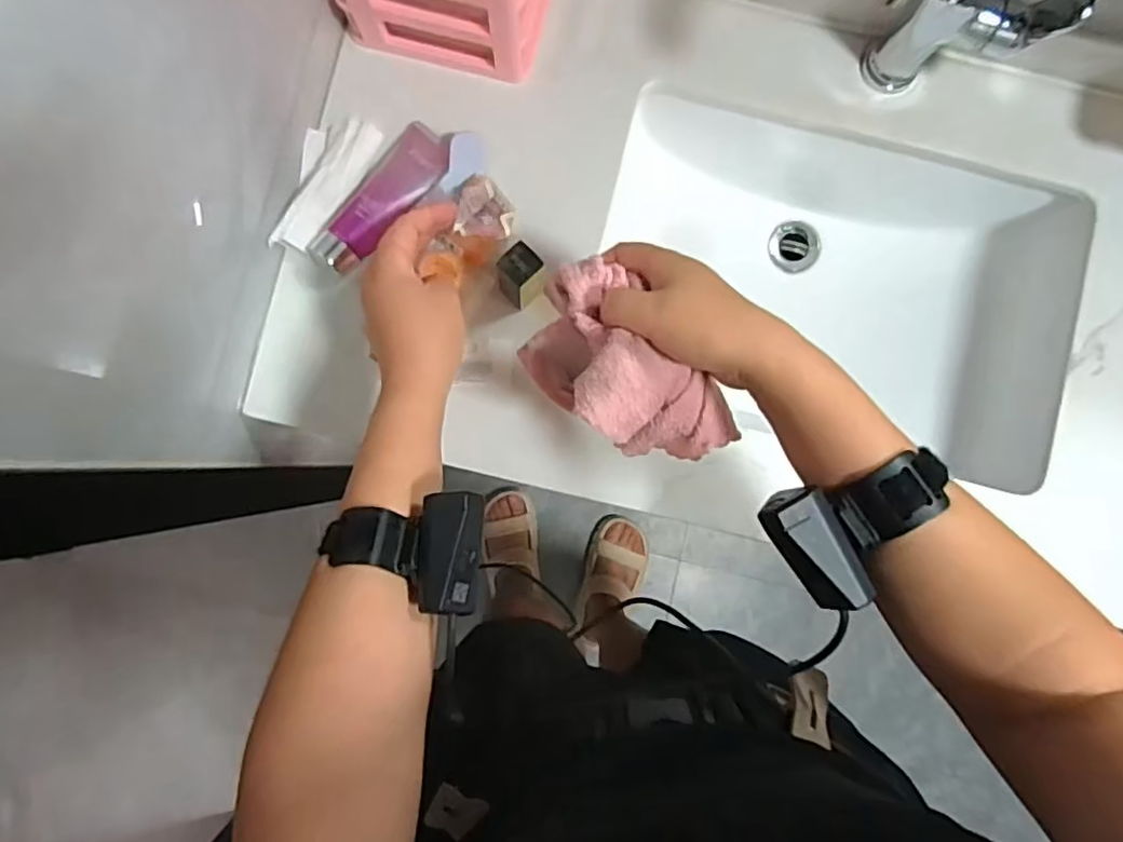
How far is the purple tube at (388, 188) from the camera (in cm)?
59.3
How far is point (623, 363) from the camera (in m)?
0.42
